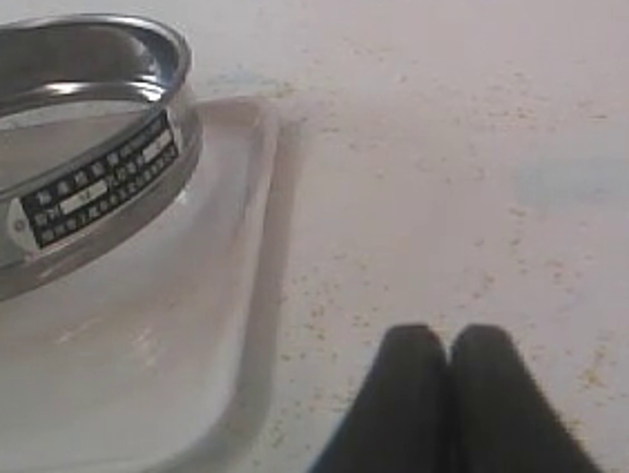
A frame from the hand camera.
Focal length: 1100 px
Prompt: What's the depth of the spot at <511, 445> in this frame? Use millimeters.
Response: About 91 millimeters.

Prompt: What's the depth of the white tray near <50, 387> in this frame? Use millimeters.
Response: About 435 millimeters.

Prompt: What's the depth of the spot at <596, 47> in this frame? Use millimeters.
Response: About 581 millimeters.

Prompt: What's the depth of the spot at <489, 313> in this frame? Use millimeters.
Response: About 419 millimeters.

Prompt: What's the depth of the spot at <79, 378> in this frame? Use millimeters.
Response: About 436 millimeters.

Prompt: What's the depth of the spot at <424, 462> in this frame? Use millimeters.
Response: About 91 millimeters.

